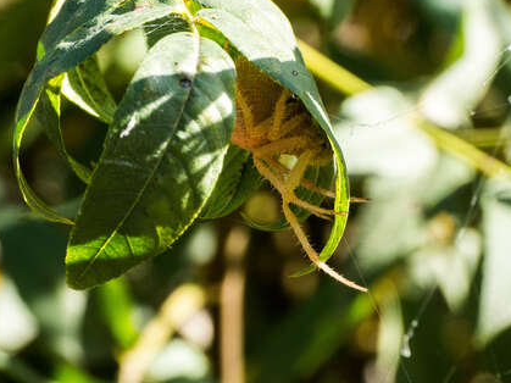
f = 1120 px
Give the depth of the orange spider at 276,139 relative to the camera. A rough figure will do. It's roughly 16 cm from the lens.
Give the depth of the green leaf at 267,56 relative to the camera. A rough figure will do. It's roughly 14 cm from the lens.
Give the depth of the spot at 223,87 relative to the camera. A rough figure will do. It's roughly 14 cm from the lens.
Give the depth of the spot at 157,27 relative to the camera. A rough figure will do. It's roughly 15 cm from the lens.
Give the depth of the spot at 157,206 relative to the camera. A rough figure will do. It's roughly 13 cm from the lens.
Give the depth of the spot at 349,61 relative to the camera. A rough figure will do. It's roughly 31 cm from the lens.
distance from the orange spider at 276,139 to the green leaf at 267,56? A rough figure will do. Just about 2 cm.
